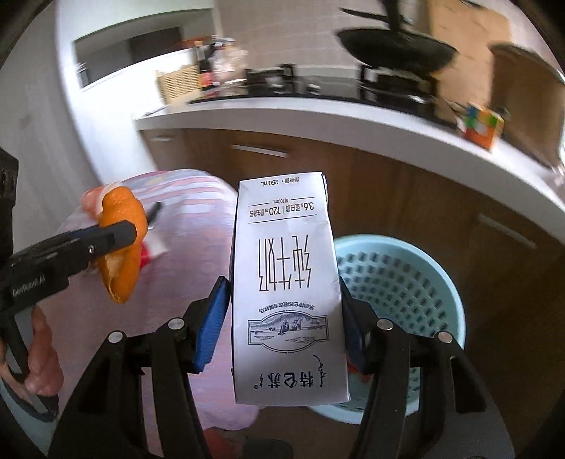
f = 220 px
Operator: Before I pick it up, is the white milk carton wider than 10 centimeters?
Robot: No.
Operator: If I'm looking through this camera, how far away is the white milk carton? A rough figure will do. Tell me briefly.
Robot: Roughly 10 centimeters.
